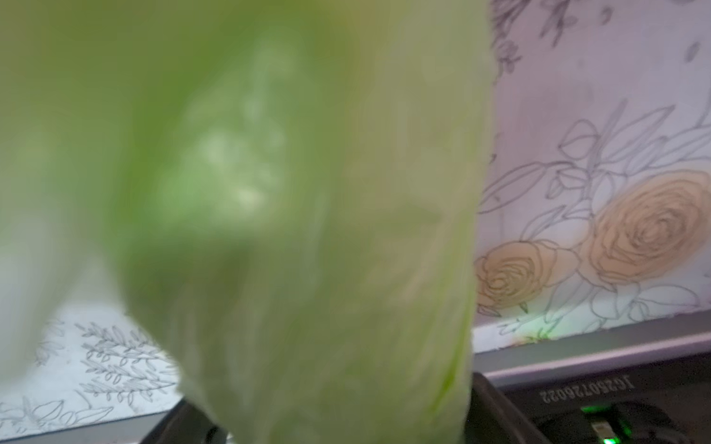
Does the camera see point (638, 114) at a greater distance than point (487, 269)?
No
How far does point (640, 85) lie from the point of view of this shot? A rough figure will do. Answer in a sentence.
I'd say 3 inches.
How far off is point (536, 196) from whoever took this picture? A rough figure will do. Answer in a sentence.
It's roughly 4 inches from the lens.
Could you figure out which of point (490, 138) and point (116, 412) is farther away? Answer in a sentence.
Point (116, 412) is deeper.
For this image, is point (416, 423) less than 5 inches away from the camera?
Yes
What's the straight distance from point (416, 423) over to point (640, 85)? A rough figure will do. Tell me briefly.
Approximately 4 inches.
